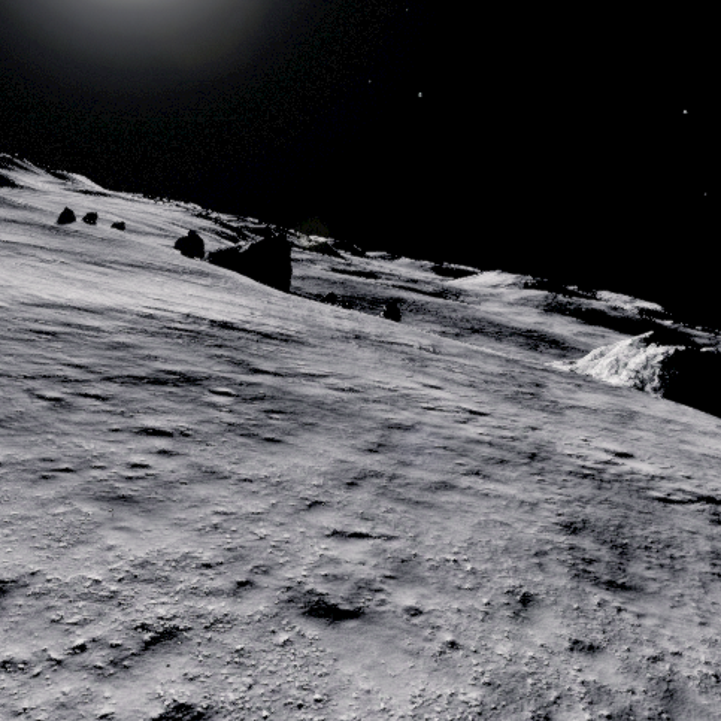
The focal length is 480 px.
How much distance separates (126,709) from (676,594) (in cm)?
990

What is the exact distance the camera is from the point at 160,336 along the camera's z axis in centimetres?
1887

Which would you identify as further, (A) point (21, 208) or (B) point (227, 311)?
(A) point (21, 208)

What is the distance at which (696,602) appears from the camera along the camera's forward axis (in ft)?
31.9

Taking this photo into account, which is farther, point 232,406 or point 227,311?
point 227,311

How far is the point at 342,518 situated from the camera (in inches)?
373

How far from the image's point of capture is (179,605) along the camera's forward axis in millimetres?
6461

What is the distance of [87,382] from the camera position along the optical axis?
501 inches

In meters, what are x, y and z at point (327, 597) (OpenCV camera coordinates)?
(-0.48, 3.45, 7.29)

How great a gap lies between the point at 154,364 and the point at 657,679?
14.4 metres

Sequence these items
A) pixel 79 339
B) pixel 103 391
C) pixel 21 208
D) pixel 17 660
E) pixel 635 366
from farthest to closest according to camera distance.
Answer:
pixel 21 208
pixel 635 366
pixel 79 339
pixel 103 391
pixel 17 660

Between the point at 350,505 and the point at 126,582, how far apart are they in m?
4.50

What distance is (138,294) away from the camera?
2593 cm

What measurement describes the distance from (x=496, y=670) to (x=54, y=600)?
5727 mm

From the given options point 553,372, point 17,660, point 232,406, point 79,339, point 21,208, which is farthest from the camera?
point 21,208

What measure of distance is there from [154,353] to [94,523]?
994 centimetres

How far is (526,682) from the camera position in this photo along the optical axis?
6674 millimetres

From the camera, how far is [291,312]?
32.6 meters

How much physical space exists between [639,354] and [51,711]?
46.4 m

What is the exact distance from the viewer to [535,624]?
25.8 ft

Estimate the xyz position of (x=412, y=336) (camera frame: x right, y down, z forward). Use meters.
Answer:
(3.80, -1.83, 34.88)

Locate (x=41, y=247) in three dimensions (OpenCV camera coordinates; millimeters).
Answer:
(-23273, -8328, 34203)
